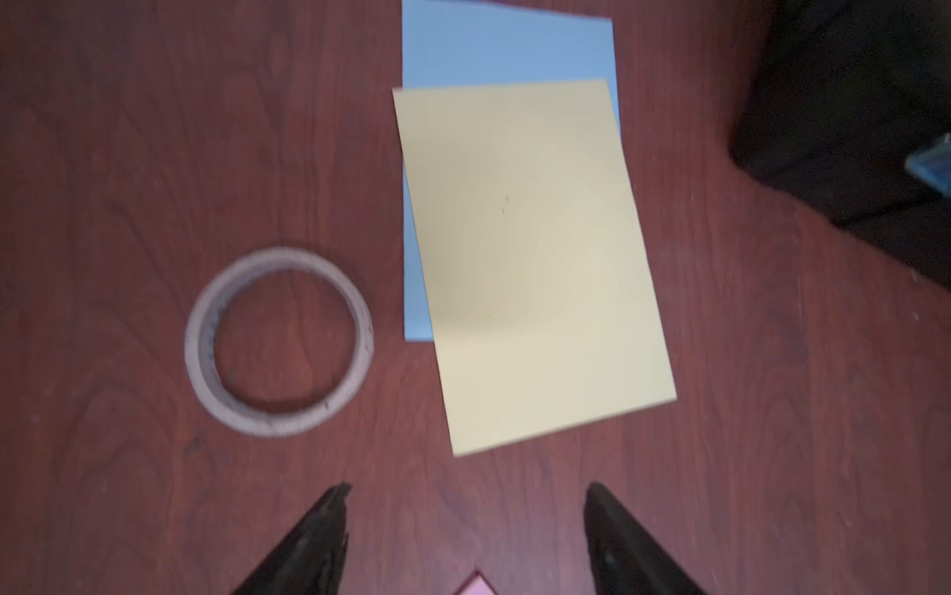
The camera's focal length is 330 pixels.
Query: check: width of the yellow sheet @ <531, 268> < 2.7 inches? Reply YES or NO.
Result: NO
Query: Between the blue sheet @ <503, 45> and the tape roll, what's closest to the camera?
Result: the tape roll
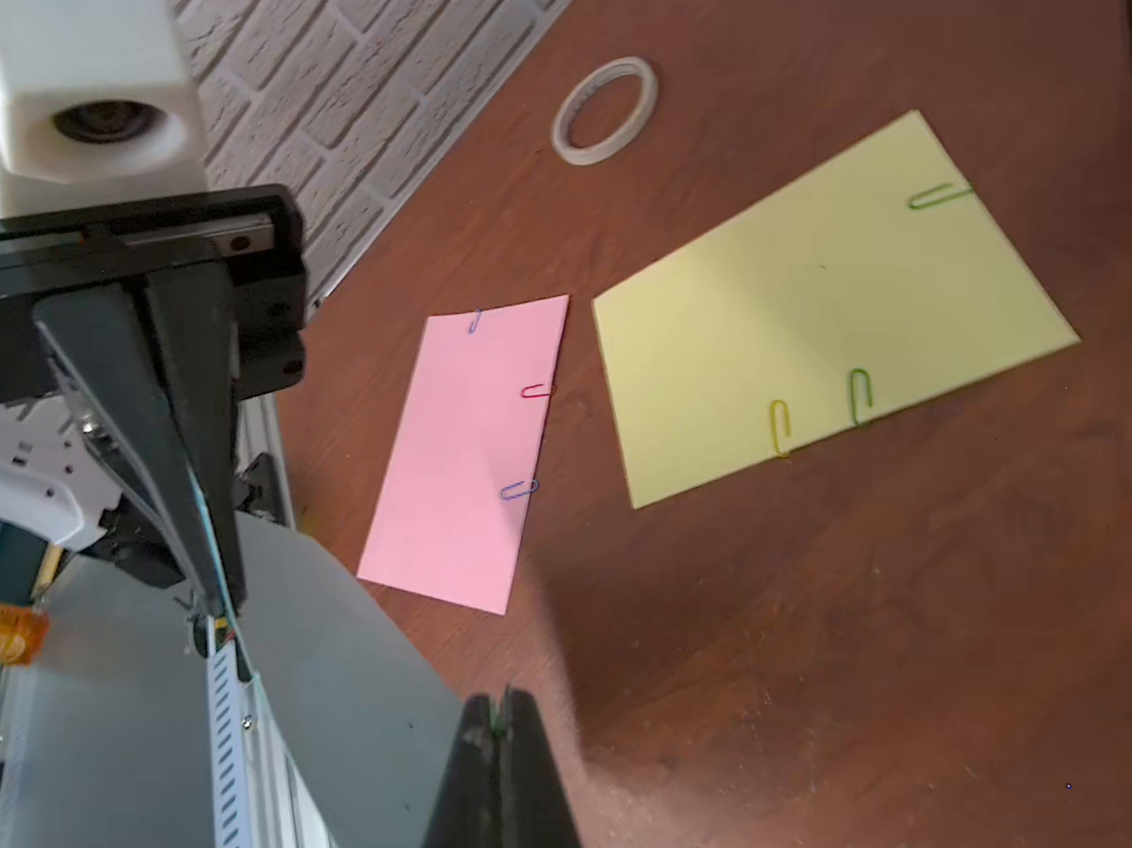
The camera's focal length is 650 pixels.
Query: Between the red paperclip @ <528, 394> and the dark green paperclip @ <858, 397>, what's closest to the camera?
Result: the dark green paperclip
